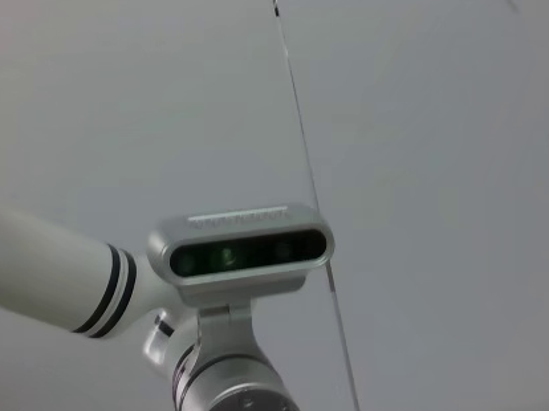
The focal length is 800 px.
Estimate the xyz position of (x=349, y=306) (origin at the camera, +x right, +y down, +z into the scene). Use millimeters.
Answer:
(75, 102, 810)

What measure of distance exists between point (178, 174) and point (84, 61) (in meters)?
0.145

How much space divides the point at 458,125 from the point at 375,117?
0.279 feet

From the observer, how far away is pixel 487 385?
81.6 cm

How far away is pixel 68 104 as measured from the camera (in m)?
0.799

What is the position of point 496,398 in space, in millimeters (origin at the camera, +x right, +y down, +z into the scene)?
(223, 194, 816)

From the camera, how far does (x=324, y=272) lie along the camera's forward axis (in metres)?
0.810

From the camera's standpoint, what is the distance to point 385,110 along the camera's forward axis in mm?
811

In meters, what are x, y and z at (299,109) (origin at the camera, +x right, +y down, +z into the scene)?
(0.025, -0.098, 0.808)

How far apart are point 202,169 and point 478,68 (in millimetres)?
300

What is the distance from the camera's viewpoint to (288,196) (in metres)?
0.807

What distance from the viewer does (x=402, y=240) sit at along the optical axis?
0.812 metres

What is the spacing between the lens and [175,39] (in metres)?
0.803

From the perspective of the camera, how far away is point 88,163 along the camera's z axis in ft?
2.622

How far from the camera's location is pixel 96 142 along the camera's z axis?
0.800m

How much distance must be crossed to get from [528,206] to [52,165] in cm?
48.0

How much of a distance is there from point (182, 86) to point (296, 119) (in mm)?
119

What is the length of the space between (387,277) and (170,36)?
1.073ft
